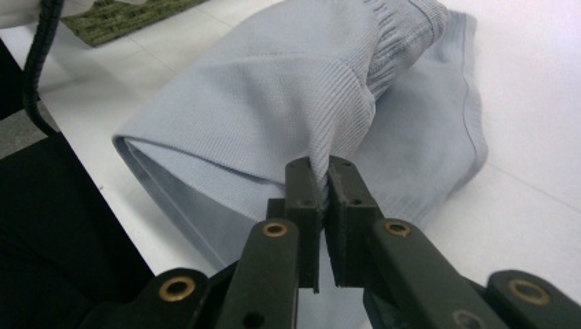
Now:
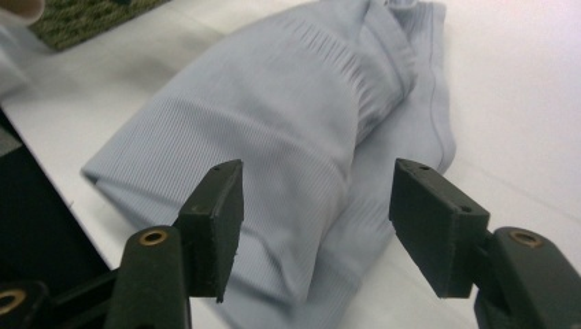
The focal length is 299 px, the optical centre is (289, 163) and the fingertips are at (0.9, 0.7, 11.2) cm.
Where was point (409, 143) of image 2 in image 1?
[441, 145]
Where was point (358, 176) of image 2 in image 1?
[387, 173]
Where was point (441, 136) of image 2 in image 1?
[474, 140]
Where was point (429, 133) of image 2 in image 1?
[462, 137]
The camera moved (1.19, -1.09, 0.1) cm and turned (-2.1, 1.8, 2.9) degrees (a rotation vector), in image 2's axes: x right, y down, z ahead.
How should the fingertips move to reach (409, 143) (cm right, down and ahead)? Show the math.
In image 1: (441, 145)
Lens distortion: small
Without the rotation = (441, 145) rotated by (2.1, -1.8, -2.9) degrees = (428, 127)
Parallax in x = 428 - 409 = 19 px
Pixels from centre = 428 - 289 = 139 px
Depth = (focal length · move right - pixels from centre · move ahead) / parallax = (299 · 1.19 - 139 · 0.1) / 19 = (355.81 - 13.9) / 19 = 341.91 / 19 = 18.0 cm
Right of the camera = (x - centre x) · depth / focal length = (409 - 289) · 18.0 / 299 = 7.2 cm
Down from the camera = (y - centre y) · depth / focal length = (143 - 163) · 18.0 / 299 = -1.2 cm
Offset = (right, down, depth) - fingertips = (7.2, -1.2, 18.0) - (0.9, 0.7, 11.2) = (6.3, -1.9, 6.8) cm
Between the fingers? no
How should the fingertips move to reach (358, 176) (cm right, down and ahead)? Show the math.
In image 1: (387, 173)
Lens distortion: small
Without the rotation = (387, 173) rotated by (2.1, -1.8, -2.9) degrees = (377, 157)
Parallax in x = 377 - 358 = 19 px
Pixels from centre = 377 - 289 = 88 px
Depth = (focal length · move right - pixels from centre · move ahead) / parallax = (299 · 1.19 - 88 · 0.1) / 19 = (355.81 - 8.8) / 19 = 347.01 / 19 = 18.3 cm
Right of the camera = (x - centre x) · depth / focal length = (358 - 289) · 18.3 / 299 = 4.2 cm
Down from the camera = (y - centre y) · depth / focal length = (176 - 163) · 18.3 / 299 = 0.8 cm
Offset = (right, down, depth) - fingertips = (4.2, 0.8, 18.3) - (0.9, 0.7, 11.2) = (3.3, 0.1, 7.1) cm
Between the fingers? no
